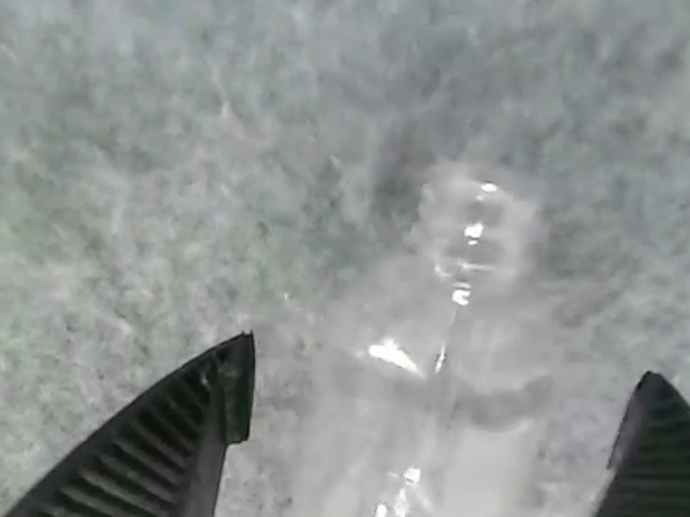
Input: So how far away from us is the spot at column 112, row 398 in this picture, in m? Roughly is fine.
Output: 0.15 meters
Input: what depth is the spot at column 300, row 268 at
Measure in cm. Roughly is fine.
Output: 14 centimeters
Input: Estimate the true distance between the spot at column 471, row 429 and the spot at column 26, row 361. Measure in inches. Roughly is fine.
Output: 4 inches
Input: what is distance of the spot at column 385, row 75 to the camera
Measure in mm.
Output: 128 millimeters
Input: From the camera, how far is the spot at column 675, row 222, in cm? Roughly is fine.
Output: 14 centimeters
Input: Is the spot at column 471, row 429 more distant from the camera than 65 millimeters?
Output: Yes
